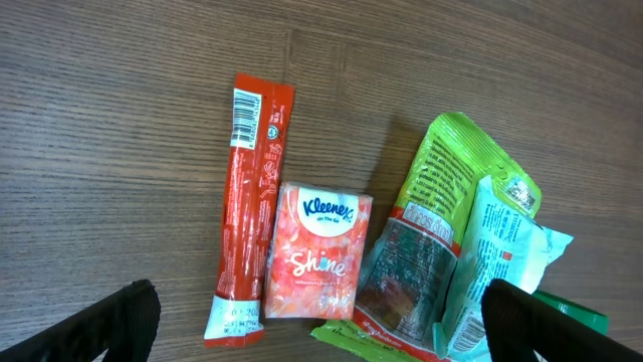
1. Quick one: pixel (512, 145) nearer the lens than pixel (115, 36)?
No.
2. For this image, is pixel (579, 251) less than 0.6 meters away from the camera?
Yes.
3. How far does pixel (207, 96) lie from the point of view of this shot? Use m.
About 0.181 meters.
4. Need to know if pixel (276, 297) is further from the camera than pixel (627, 333).
No.
5. Pixel (226, 233) is how far from the camera? Use m.
Around 0.179 meters.
